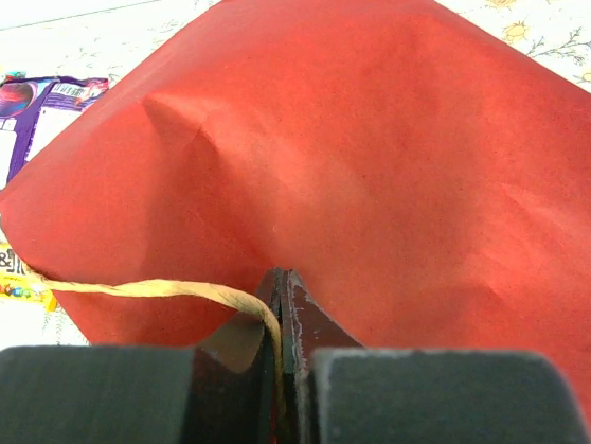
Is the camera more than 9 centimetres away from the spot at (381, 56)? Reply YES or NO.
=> YES.
